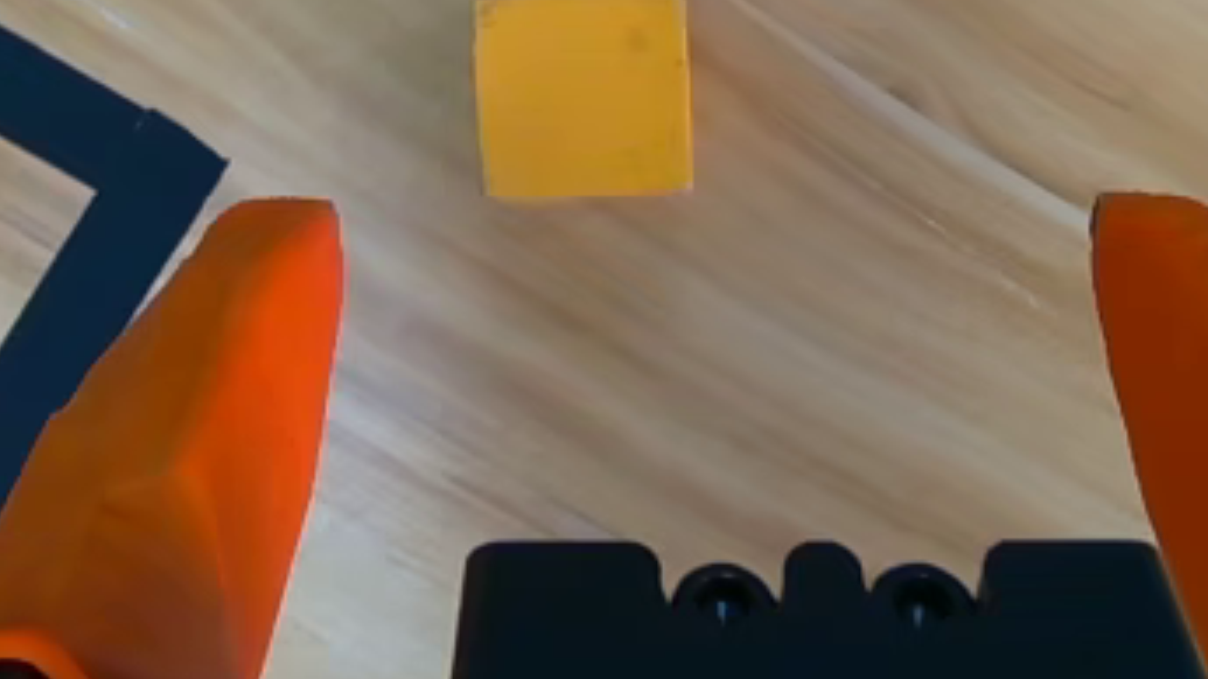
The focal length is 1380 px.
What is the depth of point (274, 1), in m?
0.288
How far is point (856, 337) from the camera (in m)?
0.306
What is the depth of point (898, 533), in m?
0.309
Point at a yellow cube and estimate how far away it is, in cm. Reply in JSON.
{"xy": [586, 92], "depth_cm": 25.9}
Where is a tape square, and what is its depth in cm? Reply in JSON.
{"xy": [5, 43], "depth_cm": 28.2}
